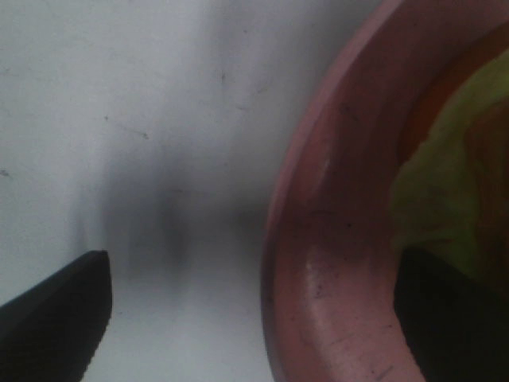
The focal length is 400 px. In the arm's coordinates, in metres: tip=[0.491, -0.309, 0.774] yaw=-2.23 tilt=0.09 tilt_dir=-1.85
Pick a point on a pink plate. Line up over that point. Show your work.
Pink plate: pixel (318, 239)
Going straight down, the gripper lands at: (249, 249)
Gap right in the image ~ 0.020 m
Gap up in the image ~ 0.010 m
Image right, in the arm's axes = (cos(yaw), sin(yaw)) = (cos(-2.23), sin(-2.23)) = (-0.612, -0.790)
Image up, in the arm's axes = (-sin(yaw), cos(yaw)) = (0.790, -0.612)
Move = gap right * image right + gap up * image up = 0.020 * (-0.612, -0.790) + 0.010 * (0.790, -0.612) = (-0.004, -0.022) m
Goal = tip + move = (0.491, -0.309) + (-0.004, -0.022) = (0.487, -0.331) m
Length of the move = sqrt((-0.004)**2 + (-0.022)**2) = 0.022 m
Lined up before moving (within 0.02 m)? 0.022 >= 0.02, so no
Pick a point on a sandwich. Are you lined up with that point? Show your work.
Sandwich: pixel (445, 182)
Going straight down, the gripper lands at: (249, 249)
Gap right in the image ~ 0.053 m
Gap up in the image ~ 0.031 m
Image right, in the arm's axes = (cos(yaw), sin(yaw)) = (cos(-2.23), sin(-2.23)) = (-0.612, -0.790)
Image up, in the arm's axes = (-sin(yaw), cos(yaw)) = (0.790, -0.612)
Move = gap right * image right + gap up * image up = 0.053 * (-0.612, -0.790) + 0.031 * (0.790, -0.612) = (-0.008, -0.061) m
Goal = tip + move = (0.491, -0.309) + (-0.008, -0.061) = (0.483, -0.370) m
Length of the move = sqrt((-0.008)**2 + (-0.061)**2) = 0.062 m
Lined up (within 0.02 m)? 0.062 >= 0.02, so no
